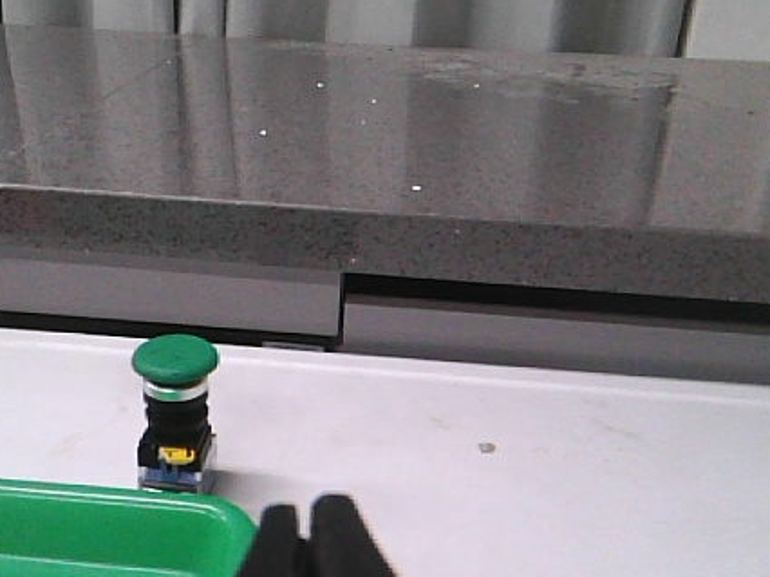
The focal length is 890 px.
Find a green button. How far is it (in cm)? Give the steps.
Location: (174, 359)
Opposite edges: (132, 360), (217, 360)
Size in pixels = 217 − 132 = 85 px
Actual size ≈ 3.7 cm
Depth = focal length × actual size / size in pixels = 890 × 3.7 / 85 = 38.7 cm
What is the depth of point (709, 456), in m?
0.469
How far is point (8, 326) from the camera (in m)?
0.587
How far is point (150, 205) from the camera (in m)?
0.523
